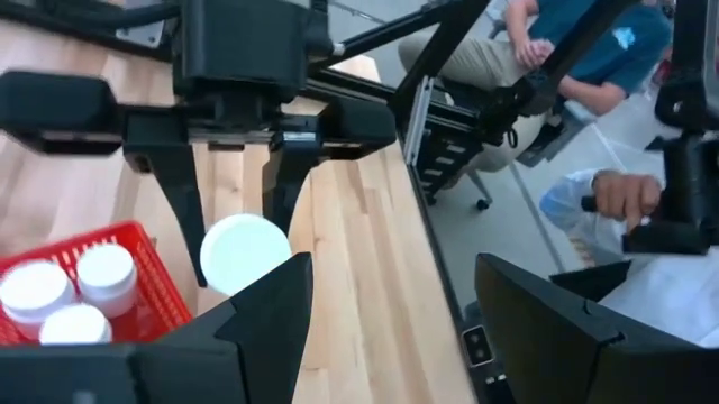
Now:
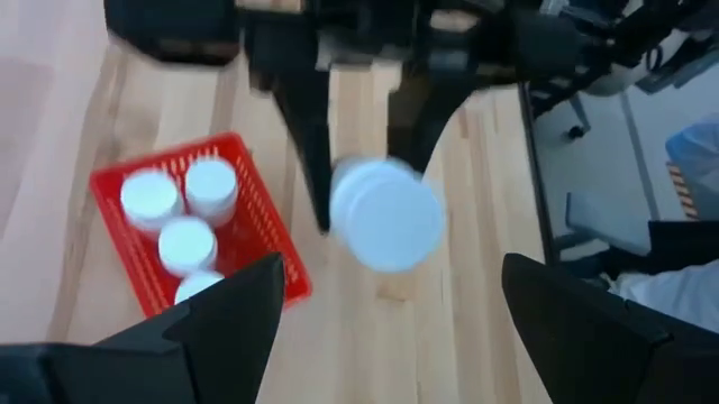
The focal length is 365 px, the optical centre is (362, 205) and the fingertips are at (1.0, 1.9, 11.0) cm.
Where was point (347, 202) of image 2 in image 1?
[208, 245]
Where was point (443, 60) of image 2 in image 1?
[294, 139]
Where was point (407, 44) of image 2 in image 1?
[259, 125]
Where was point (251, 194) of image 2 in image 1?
[151, 278]
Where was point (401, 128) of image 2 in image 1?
[267, 192]
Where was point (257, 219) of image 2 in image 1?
[159, 302]
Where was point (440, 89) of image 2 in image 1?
[290, 156]
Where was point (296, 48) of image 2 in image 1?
[166, 133]
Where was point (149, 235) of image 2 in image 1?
[29, 329]
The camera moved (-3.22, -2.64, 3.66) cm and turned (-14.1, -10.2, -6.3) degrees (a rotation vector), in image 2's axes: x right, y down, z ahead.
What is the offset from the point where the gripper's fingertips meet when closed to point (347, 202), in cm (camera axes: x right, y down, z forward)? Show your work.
In image 1: (208, 245)
Lens distortion: small
Corrected for the turn = (208, 245) rotated by (14.1, 10.2, 6.3) degrees = (281, 142)
Parallax in x = 281 - 347 = -66 px
Pixels from centre = 281 - 362 = -81 px
Depth = (focal length * move right - pixels from centre * move ahead) / parallax = (365 * (-3.22) - (-81) * 3.66) / (-66) = (-1175.3 - (-296.46)) / (-66) = -878.84 / (-66) = 13.3 cm
Right of the camera = (x - centre x) * depth / focal length = (347 - 362) * 13.3 / 365 = -0.5 cm
Down from the camera = (y - centre y) * depth / focal length = (202 - 205) * 13.3 / 365 = -0.1 cm
From the fingertips = (right, down, depth) - fingertips = (-0.5, -0.1, 13.3) - (1.0, 1.9, 11.0) = (-1.5, -2.0, 2.3) cm
Between the fingers? no
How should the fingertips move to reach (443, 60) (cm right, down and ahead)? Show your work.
In image 1: (294, 139)
Lens distortion: small
Corrected for the turn = (294, 139) rotated by (14.1, 10.2, 6.3) degrees = (370, 38)
Parallax in x = 370 - 443 = -73 px
Pixels from centre = 370 - 362 = 8 px
Depth = (focal length * move right - pixels from centre * move ahead) / parallax = (365 * (-3.22) - 8 * 3.66) / (-73) = (-1175.3 - 29.28) / (-73) = -1204.58 / (-73) = 16.5 cm
Right of the camera = (x - centre x) * depth / focal length = (443 - 362) * 16.5 / 365 = 3.7 cm
Down from the camera = (y - centre y) * depth / focal length = (60 - 205) * 16.5 / 365 = -6.6 cm
From the fingertips = (right, down, depth) - fingertips = (3.7, -6.6, 16.5) - (1.0, 1.9, 11.0) = (2.7, -8.5, 5.5) cm
Between the fingers? no
